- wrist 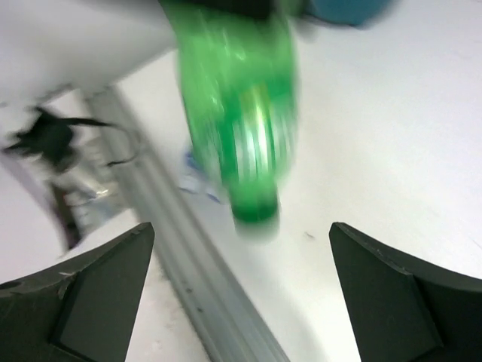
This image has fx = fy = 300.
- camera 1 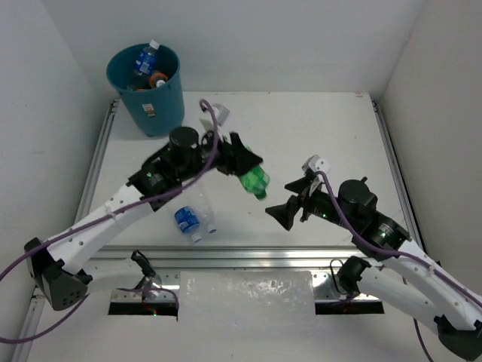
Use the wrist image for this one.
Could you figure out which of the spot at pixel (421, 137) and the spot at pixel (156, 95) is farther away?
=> spot at pixel (156, 95)
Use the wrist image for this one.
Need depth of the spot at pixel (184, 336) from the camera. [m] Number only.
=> 0.376
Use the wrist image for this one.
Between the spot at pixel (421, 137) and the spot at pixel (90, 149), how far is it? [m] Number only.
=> 0.591
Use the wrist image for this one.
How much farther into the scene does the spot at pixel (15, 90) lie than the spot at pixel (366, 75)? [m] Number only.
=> 0.144
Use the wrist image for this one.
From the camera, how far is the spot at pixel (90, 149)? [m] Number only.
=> 0.578
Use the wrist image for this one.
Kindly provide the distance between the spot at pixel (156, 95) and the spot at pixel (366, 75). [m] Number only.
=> 0.424
